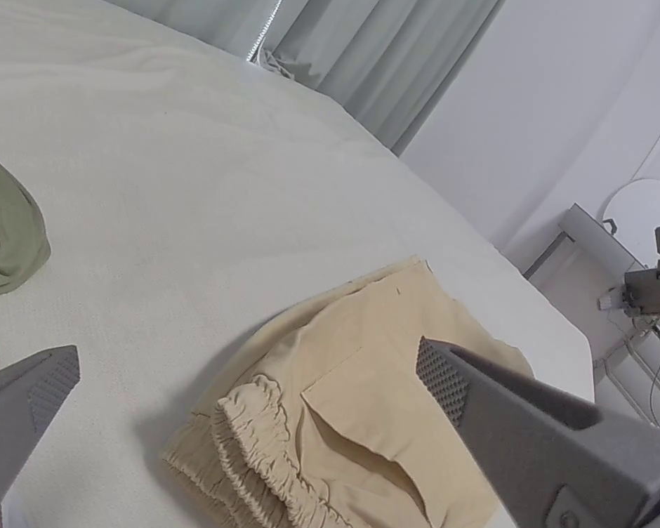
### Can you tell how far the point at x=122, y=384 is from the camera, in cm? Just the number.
18.4

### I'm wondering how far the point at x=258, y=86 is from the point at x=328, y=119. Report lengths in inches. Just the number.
12.1

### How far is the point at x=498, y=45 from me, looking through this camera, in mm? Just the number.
1888

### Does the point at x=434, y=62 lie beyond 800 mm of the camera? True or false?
True.

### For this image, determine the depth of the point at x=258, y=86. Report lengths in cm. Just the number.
92.9

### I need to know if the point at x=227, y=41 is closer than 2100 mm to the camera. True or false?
True.

